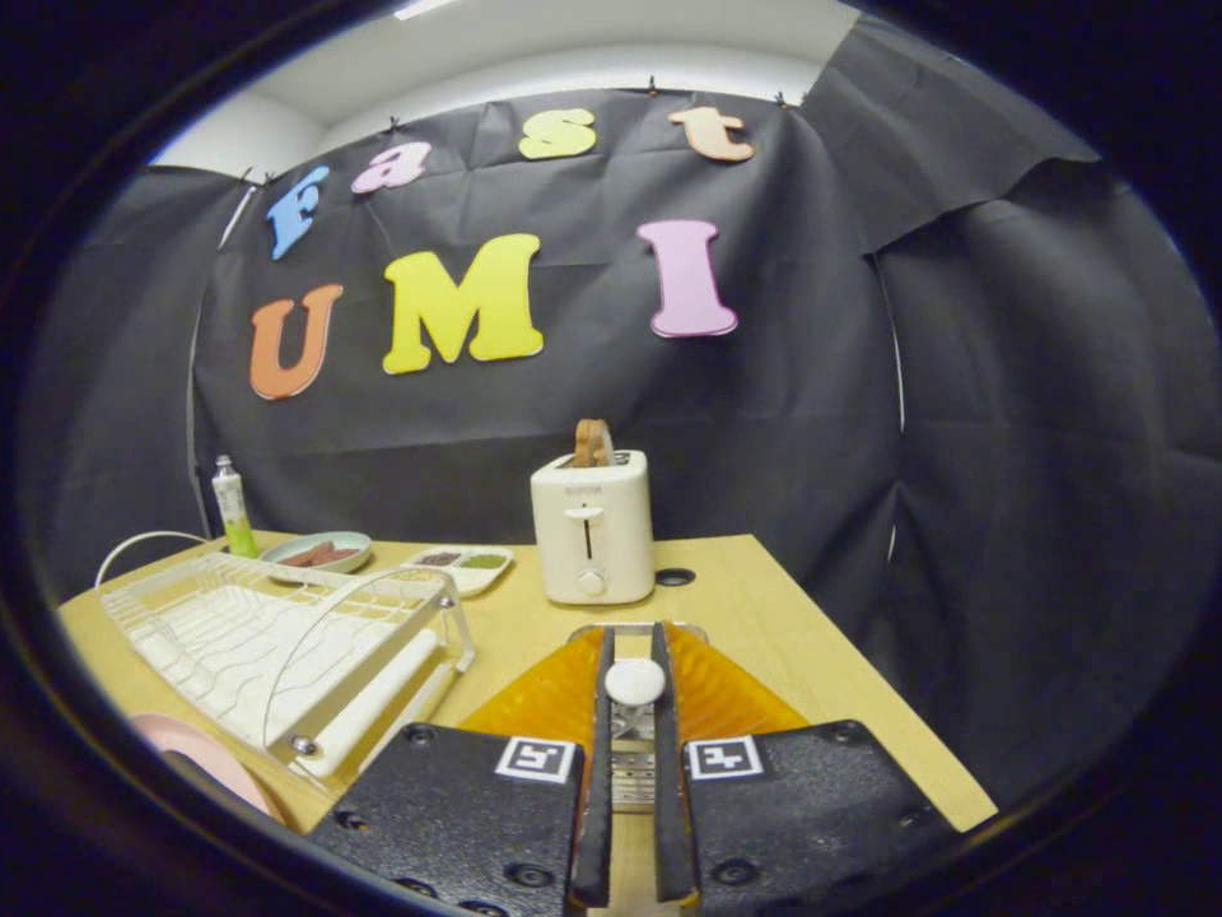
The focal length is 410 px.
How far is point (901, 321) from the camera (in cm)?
63.3
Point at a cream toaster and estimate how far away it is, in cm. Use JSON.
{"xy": [592, 501], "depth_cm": 39.5}
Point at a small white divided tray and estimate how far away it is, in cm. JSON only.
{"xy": [474, 577], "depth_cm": 49.4}
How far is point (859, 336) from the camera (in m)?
0.687
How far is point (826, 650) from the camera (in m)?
0.289
